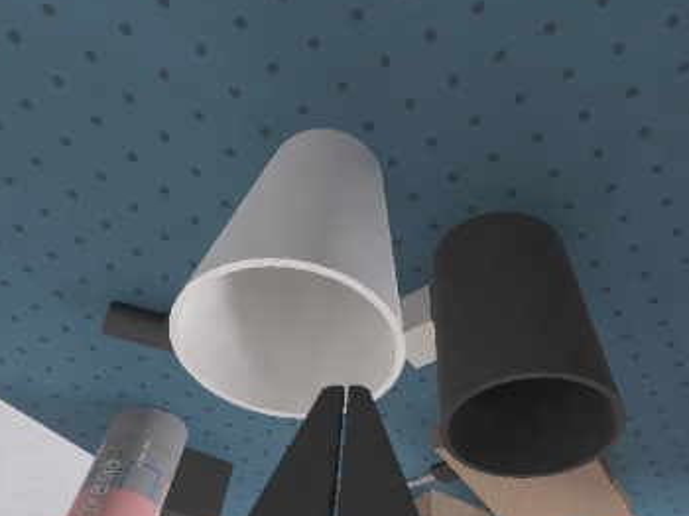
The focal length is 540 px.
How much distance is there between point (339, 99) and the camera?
240mm

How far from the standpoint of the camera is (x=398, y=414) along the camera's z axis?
0.38m

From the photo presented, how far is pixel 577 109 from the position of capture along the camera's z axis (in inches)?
9.09

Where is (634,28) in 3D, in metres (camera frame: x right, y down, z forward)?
(0.117, -0.093, 0.208)

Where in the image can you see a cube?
(418,325)

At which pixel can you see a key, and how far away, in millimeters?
(436, 475), 426 millimeters

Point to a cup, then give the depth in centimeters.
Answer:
(296, 314), 23.8 centimeters

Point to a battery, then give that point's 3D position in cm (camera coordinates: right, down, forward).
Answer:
(138, 325), at (-11.7, 3.9, 32.1)

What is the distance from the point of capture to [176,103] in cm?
25.0

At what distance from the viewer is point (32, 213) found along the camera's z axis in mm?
298

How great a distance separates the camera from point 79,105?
0.838 feet

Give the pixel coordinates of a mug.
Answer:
(516, 333)

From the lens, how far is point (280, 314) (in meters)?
0.24

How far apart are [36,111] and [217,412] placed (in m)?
0.23

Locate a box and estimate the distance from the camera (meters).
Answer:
(550, 499), 0.402 meters

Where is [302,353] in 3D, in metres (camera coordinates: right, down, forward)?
(-0.017, 0.039, 0.224)

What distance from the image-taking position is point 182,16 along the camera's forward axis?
8.87 inches
